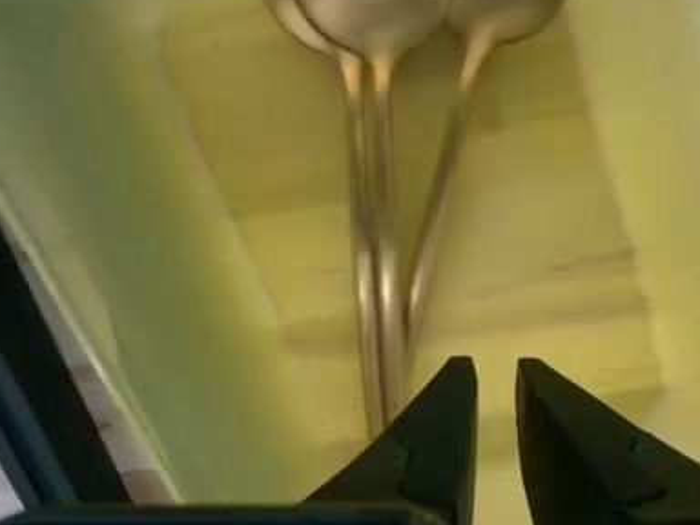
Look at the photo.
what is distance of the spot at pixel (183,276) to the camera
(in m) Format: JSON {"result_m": 0.185}
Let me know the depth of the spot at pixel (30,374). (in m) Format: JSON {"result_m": 0.198}
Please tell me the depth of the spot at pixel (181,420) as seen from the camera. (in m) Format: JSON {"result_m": 0.190}
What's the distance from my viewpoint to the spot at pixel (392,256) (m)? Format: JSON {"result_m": 0.171}
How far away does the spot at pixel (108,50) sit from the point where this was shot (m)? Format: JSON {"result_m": 0.170}
